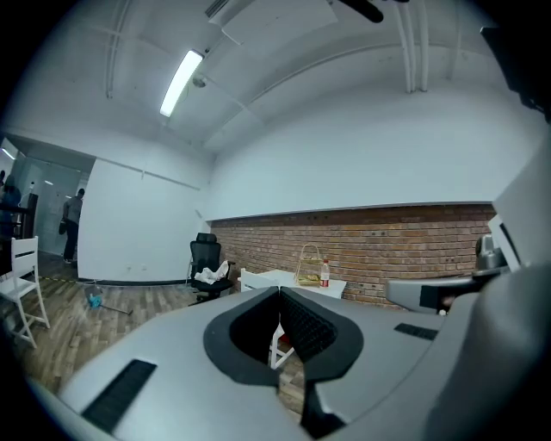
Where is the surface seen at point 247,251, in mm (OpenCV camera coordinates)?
(-449, 406, 1869)

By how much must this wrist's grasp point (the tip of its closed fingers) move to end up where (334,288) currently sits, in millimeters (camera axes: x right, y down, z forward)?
(420, 444, 777)

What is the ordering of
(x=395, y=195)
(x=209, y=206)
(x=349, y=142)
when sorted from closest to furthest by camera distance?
(x=395, y=195) → (x=349, y=142) → (x=209, y=206)

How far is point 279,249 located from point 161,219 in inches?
90.02

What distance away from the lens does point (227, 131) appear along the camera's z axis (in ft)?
6.989

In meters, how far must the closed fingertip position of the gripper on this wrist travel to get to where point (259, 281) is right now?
0.828

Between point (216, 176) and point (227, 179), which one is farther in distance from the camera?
point (216, 176)

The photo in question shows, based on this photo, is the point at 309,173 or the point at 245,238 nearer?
the point at 309,173

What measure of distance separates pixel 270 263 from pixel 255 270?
0.294 metres

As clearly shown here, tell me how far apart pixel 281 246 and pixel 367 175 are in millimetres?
1162

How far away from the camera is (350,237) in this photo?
1.100m

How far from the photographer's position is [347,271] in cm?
106.9

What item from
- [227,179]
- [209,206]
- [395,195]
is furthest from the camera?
[209,206]

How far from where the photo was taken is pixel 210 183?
2.755m

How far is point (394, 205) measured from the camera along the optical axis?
0.828 meters

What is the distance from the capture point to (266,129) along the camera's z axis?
1.852 meters

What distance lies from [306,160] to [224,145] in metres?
2.212

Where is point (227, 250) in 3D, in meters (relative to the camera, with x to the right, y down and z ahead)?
(-0.882, 0.469, 2.181)

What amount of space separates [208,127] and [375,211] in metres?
3.043

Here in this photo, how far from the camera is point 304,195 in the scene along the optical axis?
1.304 metres

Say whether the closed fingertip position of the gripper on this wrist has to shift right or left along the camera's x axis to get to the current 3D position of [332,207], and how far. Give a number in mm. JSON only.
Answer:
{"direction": "right", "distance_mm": 483}

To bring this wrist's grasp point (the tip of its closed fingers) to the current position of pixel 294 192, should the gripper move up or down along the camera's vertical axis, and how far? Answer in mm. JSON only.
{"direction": "up", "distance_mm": 390}

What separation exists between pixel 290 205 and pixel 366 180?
772 mm

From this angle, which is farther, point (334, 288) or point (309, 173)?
point (309, 173)

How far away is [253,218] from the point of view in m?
1.889

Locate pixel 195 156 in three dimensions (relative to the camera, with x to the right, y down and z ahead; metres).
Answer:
(-1.864, -1.513, 2.452)

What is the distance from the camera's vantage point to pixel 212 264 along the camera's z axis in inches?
74.40
